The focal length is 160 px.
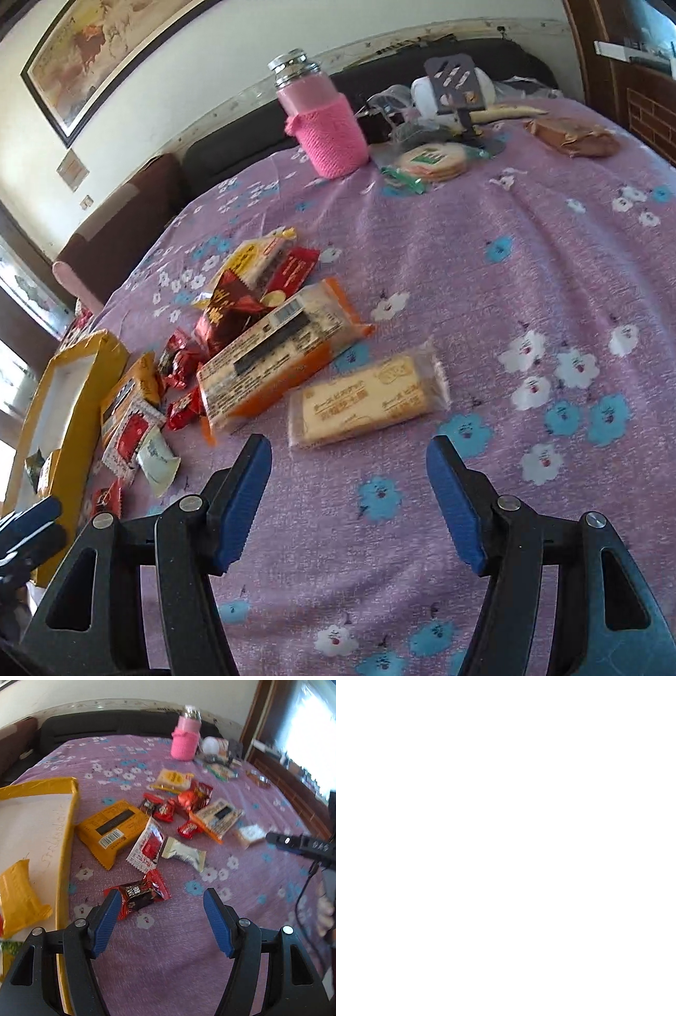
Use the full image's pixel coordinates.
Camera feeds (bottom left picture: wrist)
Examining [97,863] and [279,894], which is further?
[279,894]

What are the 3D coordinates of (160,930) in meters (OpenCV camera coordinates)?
(-0.007, 0.082, 0.144)

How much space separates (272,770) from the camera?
960 millimetres

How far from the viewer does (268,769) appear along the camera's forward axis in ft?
3.298

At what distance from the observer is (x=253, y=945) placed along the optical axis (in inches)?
2.18

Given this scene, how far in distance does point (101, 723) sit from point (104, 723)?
3.3cm

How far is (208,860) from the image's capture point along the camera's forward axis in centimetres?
21.7

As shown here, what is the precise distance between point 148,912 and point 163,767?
0.337 metres

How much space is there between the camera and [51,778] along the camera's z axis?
201 mm

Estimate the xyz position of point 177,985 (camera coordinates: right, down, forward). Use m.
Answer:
(0.010, 0.128, 0.107)

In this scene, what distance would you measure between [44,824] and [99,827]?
9.9 cm

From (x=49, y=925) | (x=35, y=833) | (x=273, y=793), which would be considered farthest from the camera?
(x=273, y=793)

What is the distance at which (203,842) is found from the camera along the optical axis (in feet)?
0.778

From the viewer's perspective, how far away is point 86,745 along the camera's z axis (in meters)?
0.440

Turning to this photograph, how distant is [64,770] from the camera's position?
282 millimetres

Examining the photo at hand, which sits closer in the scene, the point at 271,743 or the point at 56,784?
the point at 56,784

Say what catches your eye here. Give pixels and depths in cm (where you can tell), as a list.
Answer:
- yellow box [67,834]: 14.5 cm
- purple flowered cloth [175,958]: 12.6 cm
- dark sofa [108,723]: 101.5 cm
- yellow packet [20,902]

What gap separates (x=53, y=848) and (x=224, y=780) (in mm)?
442
